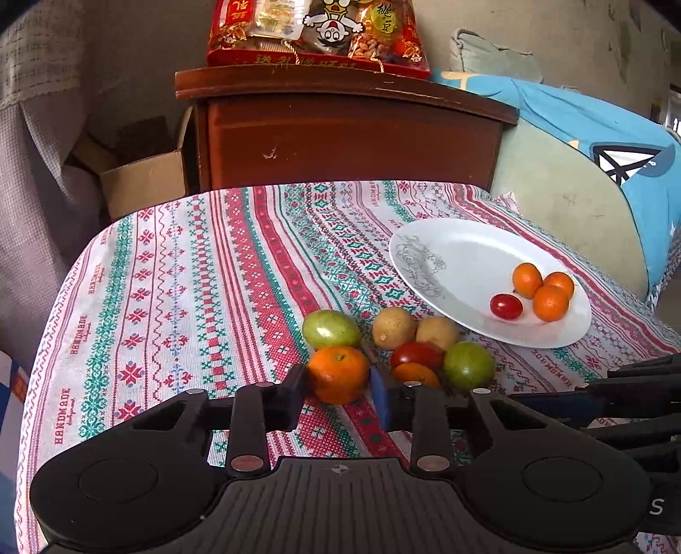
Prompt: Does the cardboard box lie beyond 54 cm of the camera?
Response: no

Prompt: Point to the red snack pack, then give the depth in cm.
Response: column 319, row 34, 39 cm

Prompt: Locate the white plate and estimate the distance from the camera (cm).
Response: column 459, row 255, 30 cm

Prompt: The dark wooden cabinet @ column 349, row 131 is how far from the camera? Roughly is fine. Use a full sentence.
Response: The camera is separated from the dark wooden cabinet @ column 349, row 131 by 33 cm.

